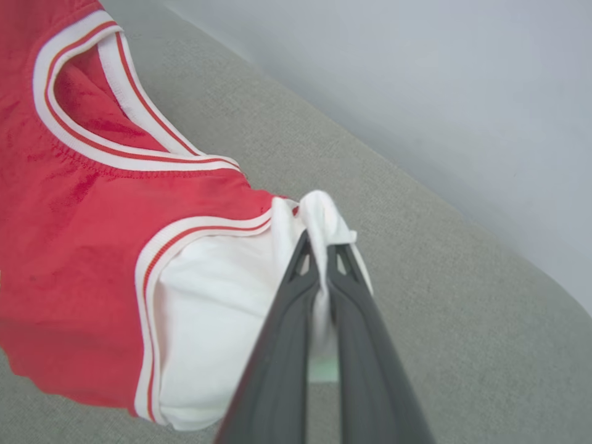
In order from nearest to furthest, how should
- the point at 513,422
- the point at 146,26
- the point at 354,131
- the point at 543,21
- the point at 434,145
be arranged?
the point at 513,422, the point at 543,21, the point at 146,26, the point at 434,145, the point at 354,131

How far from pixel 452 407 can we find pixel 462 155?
14.28 inches

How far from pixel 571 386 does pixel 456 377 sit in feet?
0.466

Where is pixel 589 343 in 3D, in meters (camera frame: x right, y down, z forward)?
(0.332, 0.138, 0.306)

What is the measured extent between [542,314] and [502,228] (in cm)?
23.5

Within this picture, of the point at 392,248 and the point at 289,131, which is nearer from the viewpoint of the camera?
the point at 392,248

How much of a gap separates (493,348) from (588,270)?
1.120 feet

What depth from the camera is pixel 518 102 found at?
355 mm

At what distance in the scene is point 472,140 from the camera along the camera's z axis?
42.9cm

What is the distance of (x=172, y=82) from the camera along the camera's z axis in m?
0.336

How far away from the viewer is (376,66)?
1.462ft

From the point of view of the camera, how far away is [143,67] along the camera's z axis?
33.9cm

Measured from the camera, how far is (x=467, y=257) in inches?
12.37

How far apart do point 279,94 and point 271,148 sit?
9.3 cm

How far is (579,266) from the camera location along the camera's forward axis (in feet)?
1.488

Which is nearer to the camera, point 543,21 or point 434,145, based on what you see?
point 543,21

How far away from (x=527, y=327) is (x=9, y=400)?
44.3cm

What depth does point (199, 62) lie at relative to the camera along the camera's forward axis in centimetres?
36.2

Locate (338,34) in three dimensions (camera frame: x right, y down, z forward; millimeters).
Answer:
(65, -285, 448)

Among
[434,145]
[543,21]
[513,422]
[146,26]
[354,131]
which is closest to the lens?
[513,422]

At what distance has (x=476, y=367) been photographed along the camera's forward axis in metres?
0.264

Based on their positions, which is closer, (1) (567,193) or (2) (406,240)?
(2) (406,240)

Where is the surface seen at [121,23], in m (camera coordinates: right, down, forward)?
(-0.210, -0.240, 0.366)
